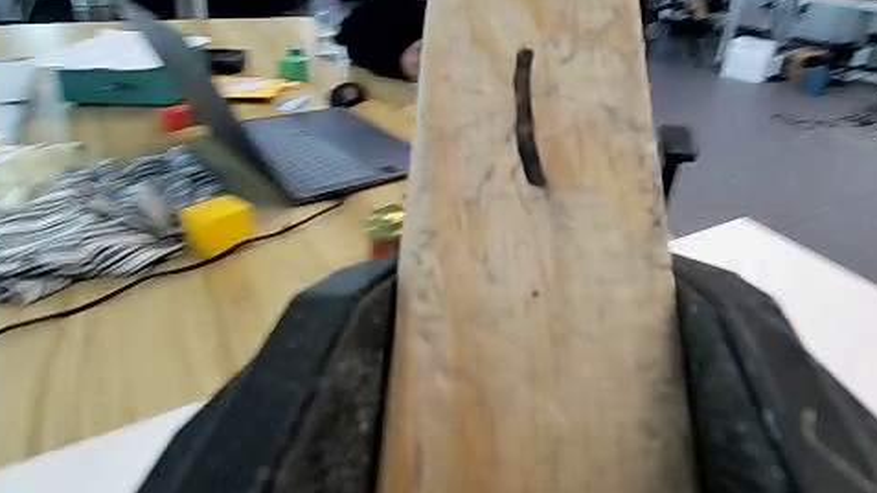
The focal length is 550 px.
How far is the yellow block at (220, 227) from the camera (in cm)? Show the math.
Physical size ≈ 6.0 cm
Opposite edges: (211, 199), (228, 249)
Apparent size = √((228 - 211)² + (249 - 199)²) = 53 px
Distance from the camera = focal length × physical size / apparent size = 550 × 6.0 / 53 = 62.3 cm
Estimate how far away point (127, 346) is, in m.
0.482
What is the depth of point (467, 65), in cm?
9.1
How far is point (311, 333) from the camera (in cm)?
6.6
